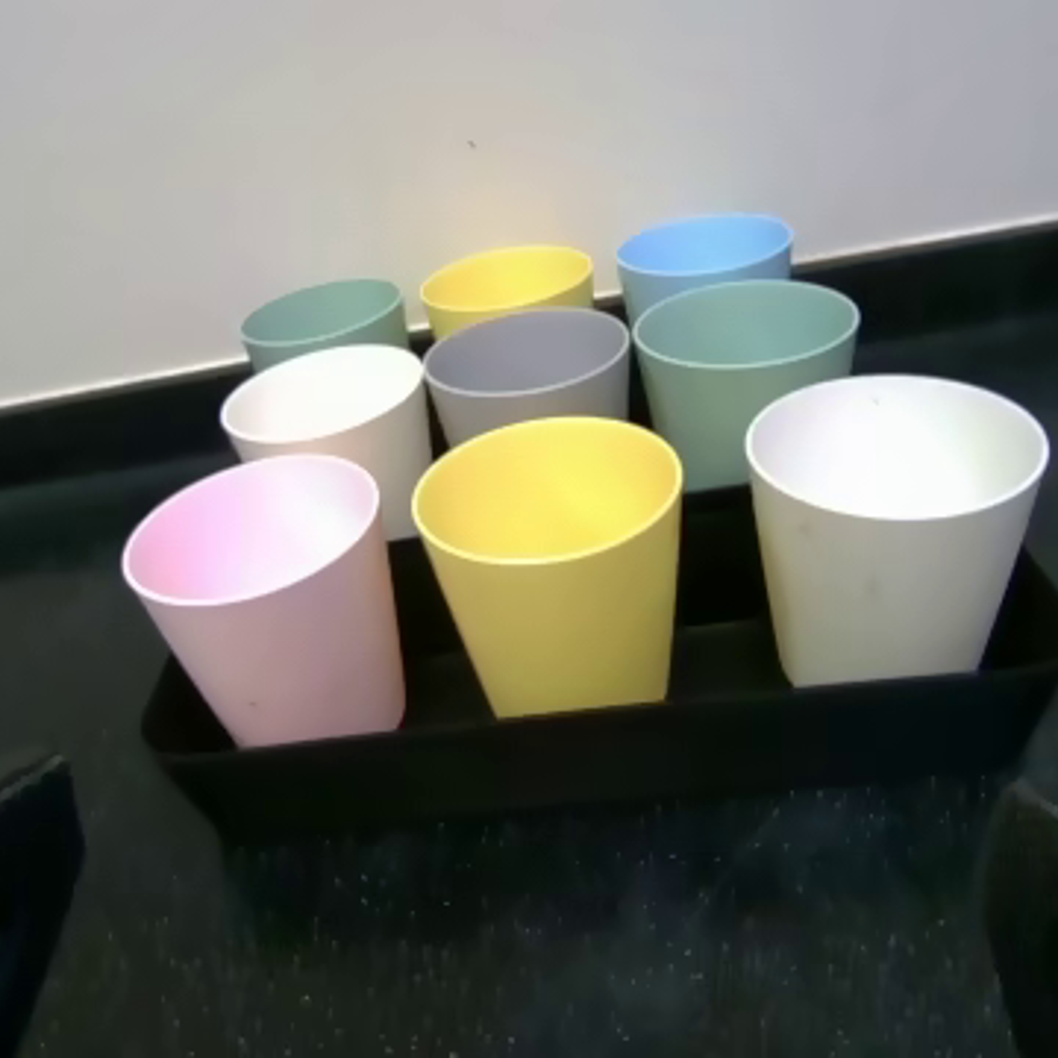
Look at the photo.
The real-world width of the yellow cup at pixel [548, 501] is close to 65 millimeters.
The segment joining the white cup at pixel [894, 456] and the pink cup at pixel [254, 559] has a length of 197 millimeters.
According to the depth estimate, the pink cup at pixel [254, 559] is 300 millimeters from the camera.
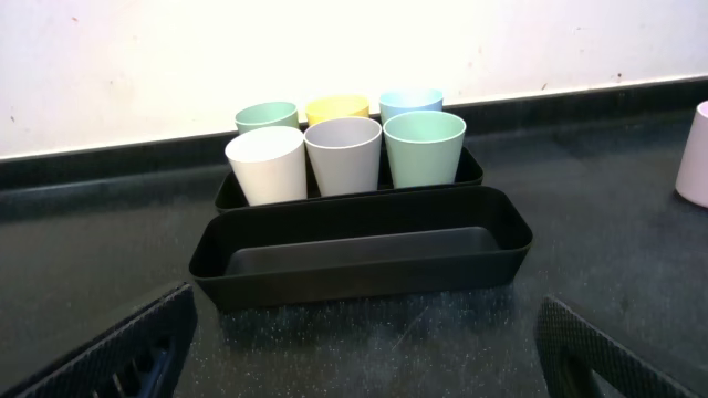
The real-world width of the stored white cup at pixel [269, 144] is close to 64 millimeters.
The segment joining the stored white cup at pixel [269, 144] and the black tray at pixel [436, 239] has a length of 186 millimeters.
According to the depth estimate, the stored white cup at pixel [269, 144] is 357 millimeters from the camera.
